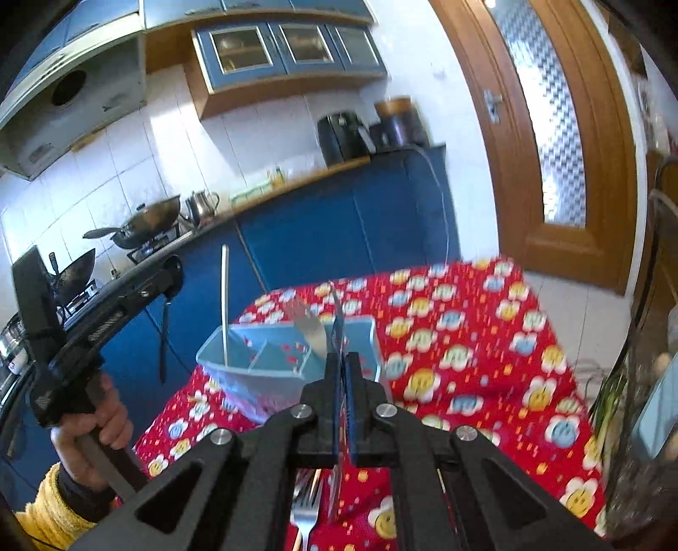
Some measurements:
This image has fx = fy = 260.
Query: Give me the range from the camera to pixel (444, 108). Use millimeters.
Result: Approx. 1094 millimeters.
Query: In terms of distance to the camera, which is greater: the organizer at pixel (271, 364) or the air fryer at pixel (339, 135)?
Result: The air fryer.
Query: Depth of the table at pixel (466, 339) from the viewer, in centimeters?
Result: Approx. 29.4 centimeters.
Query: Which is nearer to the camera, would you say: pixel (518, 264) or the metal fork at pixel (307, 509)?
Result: The metal fork at pixel (307, 509).
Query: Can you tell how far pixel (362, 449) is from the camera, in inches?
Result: Approx. 2.6 inches.
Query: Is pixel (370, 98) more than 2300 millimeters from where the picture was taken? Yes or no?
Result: No.
